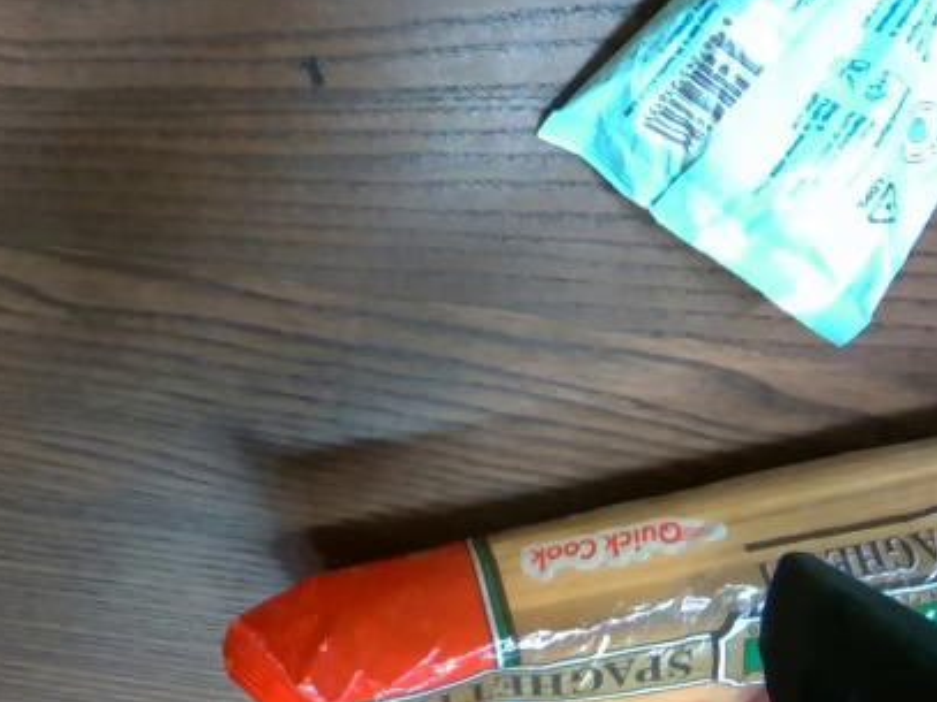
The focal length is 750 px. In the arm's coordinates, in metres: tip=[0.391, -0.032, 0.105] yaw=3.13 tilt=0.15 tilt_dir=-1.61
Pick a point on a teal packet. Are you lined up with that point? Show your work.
Teal packet: at (776, 118)
Going straight down, the gripper lands at: (353, 331)
Gap right in the image: about 0.090 m
Gap up in the image: about 0.057 m
Image right, in the arm's axes = (cos(yaw), sin(yaw)) = (cos(3.13), sin(3.13)) = (-1.000, 0.012)
Image up, in the arm's axes = (-sin(yaw), cos(yaw)) = (-0.012, -1.000)
Move = gap right * image right + gap up * image up = 0.090 * (-1.000, 0.012) + 0.057 * (-0.012, -1.000) = (-0.091, -0.056) m
Target = tip + move = (0.391, -0.032) + (-0.091, -0.056) = (0.300, -0.088) m
Length of the move = sqrt((-0.091)^2 + (-0.056)^2) = 0.107 m
Lined up (within 0.02 m)? 0.107 >= 0.02, so no
